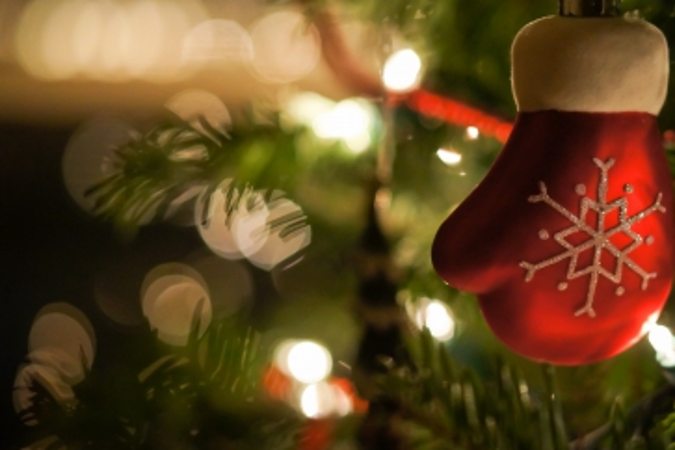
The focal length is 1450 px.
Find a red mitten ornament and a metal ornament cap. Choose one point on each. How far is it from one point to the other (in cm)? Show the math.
Red mitten ornament: pixel (573, 192), depth ≈ 35.8 cm
Metal ornament cap: pixel (590, 6), depth ≈ 36.6 cm
Offset across the image ≈ 4.7 cm
Depth offset = 36.6 - 35.8 = 0.8 cm
Distance = sqrt(offset across the image^2 + depth offset^2) = sqrt(4.7^2 + 0.8^2) = 4.8 cm
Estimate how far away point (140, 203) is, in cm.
46.8
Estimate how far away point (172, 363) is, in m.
0.425
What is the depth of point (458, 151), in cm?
51.3
